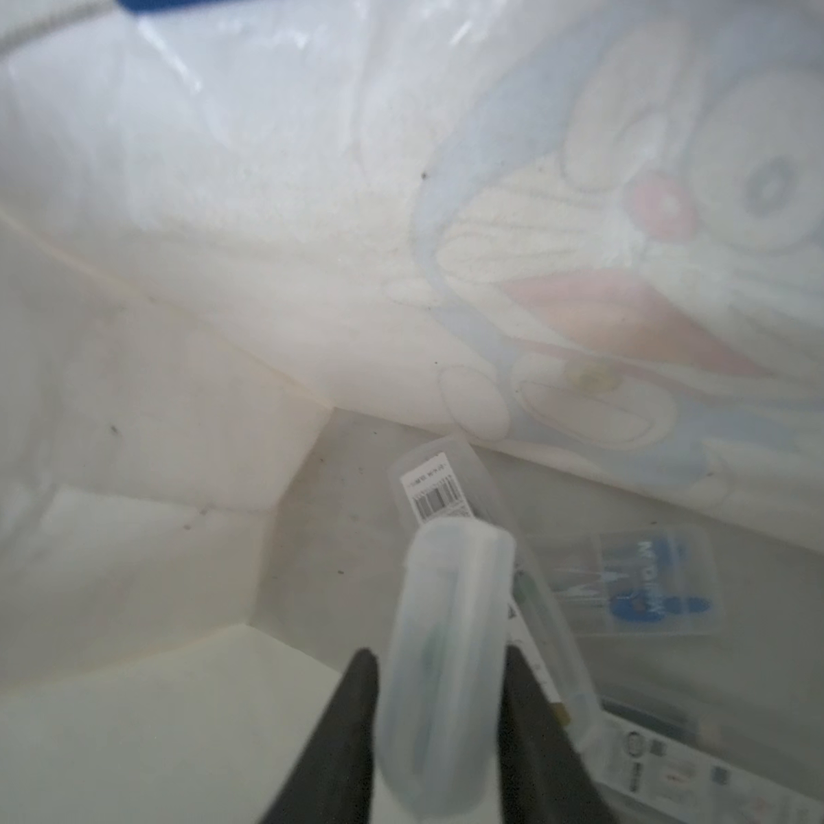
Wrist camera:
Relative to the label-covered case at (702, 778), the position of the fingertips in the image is higher.
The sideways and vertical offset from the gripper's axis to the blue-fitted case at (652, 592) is 94 millimeters to the right and 71 millimeters down.
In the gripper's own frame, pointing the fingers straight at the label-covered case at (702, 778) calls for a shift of 98 millimeters to the right and 104 millimeters down.
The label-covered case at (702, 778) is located 147 millimeters from the end effector's fingertips.
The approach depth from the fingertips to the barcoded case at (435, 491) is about 95 millimeters.
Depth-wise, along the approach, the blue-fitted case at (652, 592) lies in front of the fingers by 87 millimeters.
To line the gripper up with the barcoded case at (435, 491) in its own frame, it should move 3 millimeters to the left and 27 millimeters down.
